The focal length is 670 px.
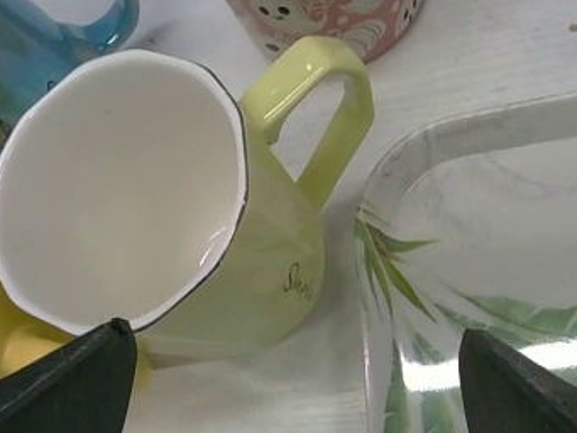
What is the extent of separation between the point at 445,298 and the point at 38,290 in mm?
145

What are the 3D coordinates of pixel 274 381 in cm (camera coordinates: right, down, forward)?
(-0.5, 6.7, 26.5)

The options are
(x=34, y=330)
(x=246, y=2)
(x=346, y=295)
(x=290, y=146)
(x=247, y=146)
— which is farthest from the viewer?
(x=290, y=146)

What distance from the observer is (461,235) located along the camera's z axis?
0.257 m

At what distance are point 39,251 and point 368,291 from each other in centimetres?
12.3

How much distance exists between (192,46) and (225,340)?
0.173m

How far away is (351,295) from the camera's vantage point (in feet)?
0.871

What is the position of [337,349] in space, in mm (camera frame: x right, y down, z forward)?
(20, 53, 260)

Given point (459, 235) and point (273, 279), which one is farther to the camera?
point (459, 235)

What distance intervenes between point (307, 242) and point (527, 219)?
0.087 meters

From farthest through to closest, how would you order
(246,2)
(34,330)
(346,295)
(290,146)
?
(290,146) → (346,295) → (246,2) → (34,330)

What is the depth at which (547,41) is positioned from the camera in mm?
276

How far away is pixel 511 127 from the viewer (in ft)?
0.868

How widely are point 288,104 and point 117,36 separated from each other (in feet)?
0.522

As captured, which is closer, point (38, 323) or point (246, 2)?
point (38, 323)

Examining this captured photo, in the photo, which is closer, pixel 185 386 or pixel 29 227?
pixel 29 227

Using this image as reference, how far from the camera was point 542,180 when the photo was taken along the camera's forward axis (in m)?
0.254

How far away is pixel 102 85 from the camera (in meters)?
0.199

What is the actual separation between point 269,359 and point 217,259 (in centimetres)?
10.7

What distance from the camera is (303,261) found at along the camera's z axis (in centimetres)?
23.0

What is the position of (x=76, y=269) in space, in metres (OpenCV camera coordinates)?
(-0.062, 0.016, 0.197)

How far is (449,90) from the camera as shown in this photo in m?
0.283

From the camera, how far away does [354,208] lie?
10.93 inches
